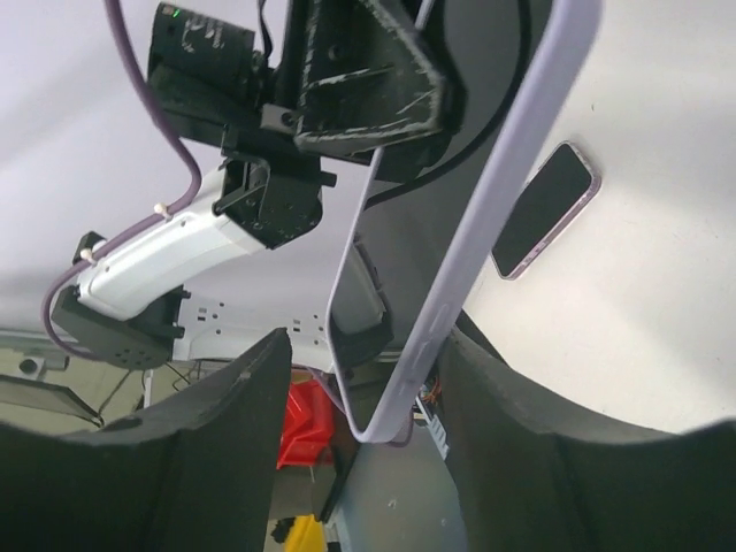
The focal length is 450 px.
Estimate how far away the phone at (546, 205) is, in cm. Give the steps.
Actual size ~ 14.7 cm
Edges: (496, 266), (585, 159)
Size in the image = sqrt((585 - 496)**2 + (266 - 159)**2) = 139 px
Distance from the camera = focal length * actual size / size in the image = 450 * 14.7 / 139 = 47.6 cm
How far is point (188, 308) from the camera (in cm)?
46.6
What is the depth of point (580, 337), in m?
0.41
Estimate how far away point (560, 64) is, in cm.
9.2
